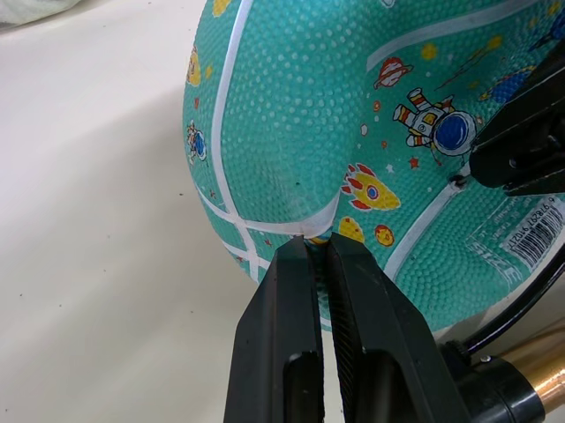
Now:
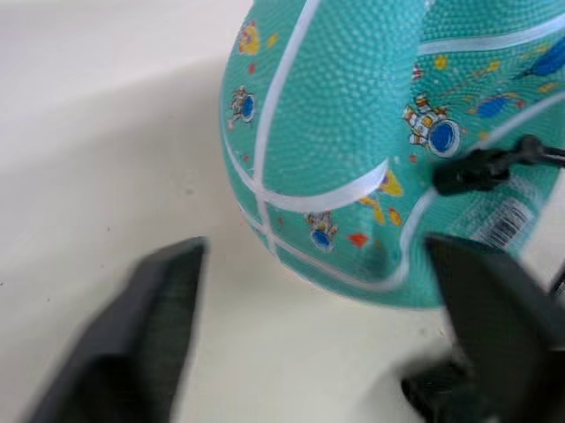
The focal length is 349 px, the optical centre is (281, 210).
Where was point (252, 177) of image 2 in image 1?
moved
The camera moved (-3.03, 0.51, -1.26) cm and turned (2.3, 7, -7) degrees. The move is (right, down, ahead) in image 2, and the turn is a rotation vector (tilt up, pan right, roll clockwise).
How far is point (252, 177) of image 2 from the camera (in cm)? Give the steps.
In image 1: it moved, so can't triangulate
Estimated depth ≈ 11.9 cm
